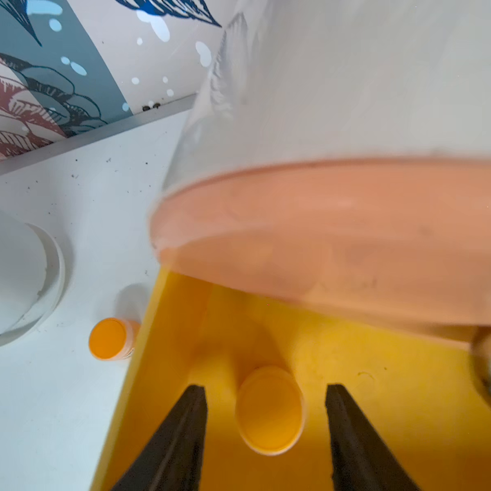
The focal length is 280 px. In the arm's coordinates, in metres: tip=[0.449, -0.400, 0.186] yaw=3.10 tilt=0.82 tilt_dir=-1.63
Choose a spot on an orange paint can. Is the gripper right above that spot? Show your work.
Orange paint can: at (269, 410)
Where the gripper would land: (265, 364)
Gap right in the image ≈ 0.001 m
Gap up in the image ≈ -0.011 m
Image right, in the arm's axes = (cos(yaw), sin(yaw)) = (cos(3.10), sin(3.10)) = (-0.999, 0.042)
Image up, in the arm's axes = (-sin(yaw), cos(yaw)) = (-0.042, -0.999)
Move = gap right × image right + gap up × image up = 0.001 × (-0.999, 0.042) + (-0.011) × (-0.042, -0.999) = (-0.001, 0.011) m
New position = tip + move = (0.449, -0.400) + (-0.001, 0.011) = (0.448, -0.389) m
Distance to move = √((-0.001)² + 0.011²) = 0.011 m
Lined up (within 0.02 m)? 0.011 < 0.02, so yes
